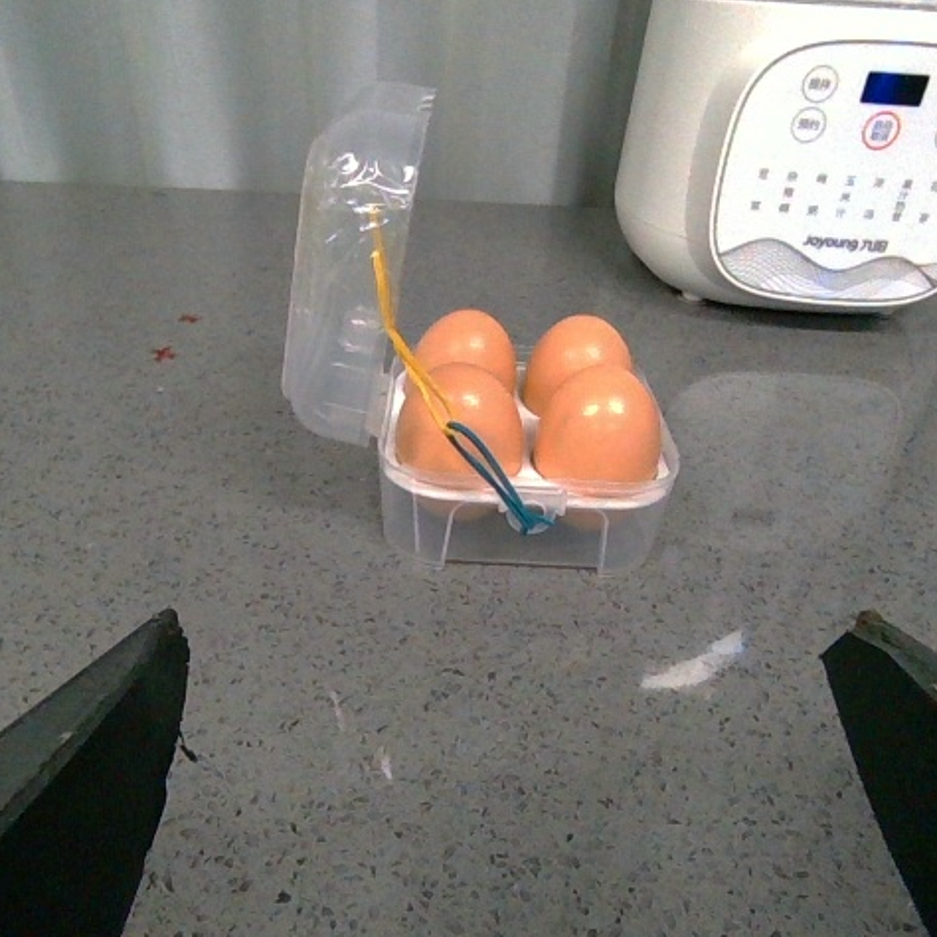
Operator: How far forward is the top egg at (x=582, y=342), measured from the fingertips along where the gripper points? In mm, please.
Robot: The forward distance from the fingertips along the gripper's axis to the top egg at (x=582, y=342) is 197 mm.
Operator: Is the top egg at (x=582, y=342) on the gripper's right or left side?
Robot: The side of the gripper that the top egg at (x=582, y=342) is on is the right.
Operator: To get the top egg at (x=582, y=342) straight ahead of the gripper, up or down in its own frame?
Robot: For pointing at the top egg at (x=582, y=342), the required vertical shift in the gripper's own frame is down.
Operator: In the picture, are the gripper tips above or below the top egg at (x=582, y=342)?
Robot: The gripper tips appear below the top egg at (x=582, y=342) in the picture.
